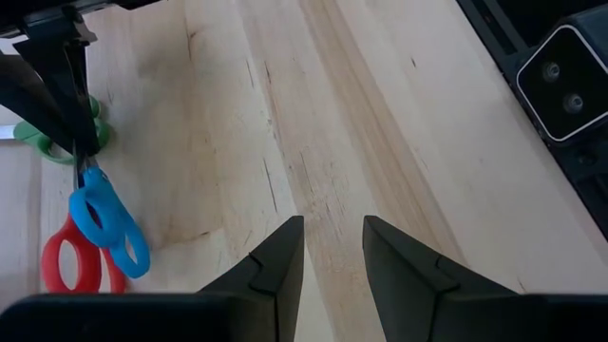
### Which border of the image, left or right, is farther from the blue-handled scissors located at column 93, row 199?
Right.

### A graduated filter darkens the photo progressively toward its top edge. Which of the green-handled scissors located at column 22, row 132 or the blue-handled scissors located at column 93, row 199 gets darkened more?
The green-handled scissors.

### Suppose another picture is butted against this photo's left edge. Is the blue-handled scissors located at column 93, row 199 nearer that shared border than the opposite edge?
Yes.

